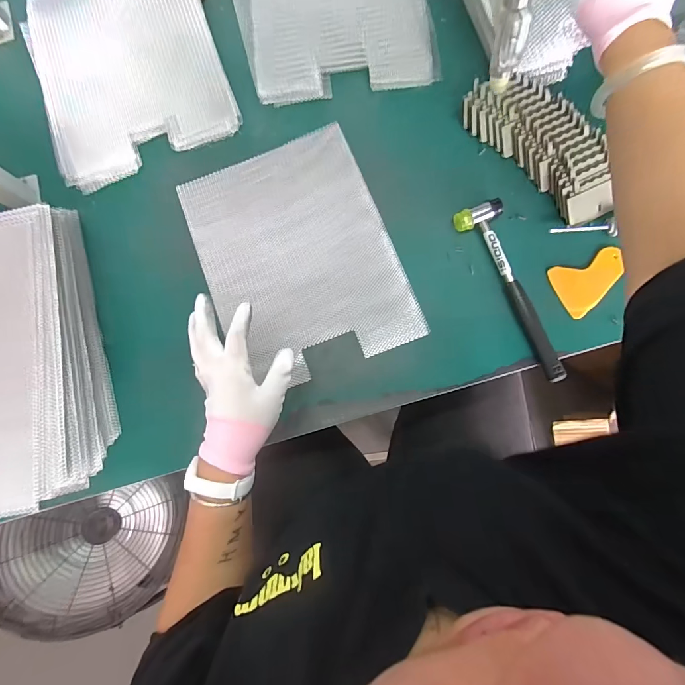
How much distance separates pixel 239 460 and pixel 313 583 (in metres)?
0.140

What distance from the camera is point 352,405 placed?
48.4cm

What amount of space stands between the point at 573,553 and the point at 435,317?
32.3cm

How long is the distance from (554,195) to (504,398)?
310 mm

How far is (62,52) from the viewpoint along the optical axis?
543 millimetres

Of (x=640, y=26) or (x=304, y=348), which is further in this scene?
(x=304, y=348)

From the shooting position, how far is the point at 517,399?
0.625 meters

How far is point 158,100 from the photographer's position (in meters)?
0.541

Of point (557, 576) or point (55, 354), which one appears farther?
point (55, 354)

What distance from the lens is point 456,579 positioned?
24.2 centimetres

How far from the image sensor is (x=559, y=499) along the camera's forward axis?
25.7 cm

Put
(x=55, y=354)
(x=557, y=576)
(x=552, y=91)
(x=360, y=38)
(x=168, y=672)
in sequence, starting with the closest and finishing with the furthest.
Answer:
1. (x=557, y=576)
2. (x=168, y=672)
3. (x=55, y=354)
4. (x=552, y=91)
5. (x=360, y=38)

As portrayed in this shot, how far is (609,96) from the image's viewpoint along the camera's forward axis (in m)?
0.348

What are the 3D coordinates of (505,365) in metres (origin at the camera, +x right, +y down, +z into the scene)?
(0.209, 0.029, 0.483)

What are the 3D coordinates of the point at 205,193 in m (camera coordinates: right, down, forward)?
(-0.189, -0.205, 0.519)

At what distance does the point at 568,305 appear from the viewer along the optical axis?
1.597 ft

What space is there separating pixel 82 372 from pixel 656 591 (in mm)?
542

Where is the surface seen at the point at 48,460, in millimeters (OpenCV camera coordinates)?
(-314, 125, 401)

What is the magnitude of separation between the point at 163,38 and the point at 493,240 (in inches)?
21.98

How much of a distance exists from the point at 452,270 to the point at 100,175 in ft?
1.704

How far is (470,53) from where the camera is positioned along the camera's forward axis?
547 millimetres

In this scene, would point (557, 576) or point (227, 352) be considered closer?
point (557, 576)

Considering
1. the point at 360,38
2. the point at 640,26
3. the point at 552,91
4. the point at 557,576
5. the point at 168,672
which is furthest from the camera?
the point at 360,38
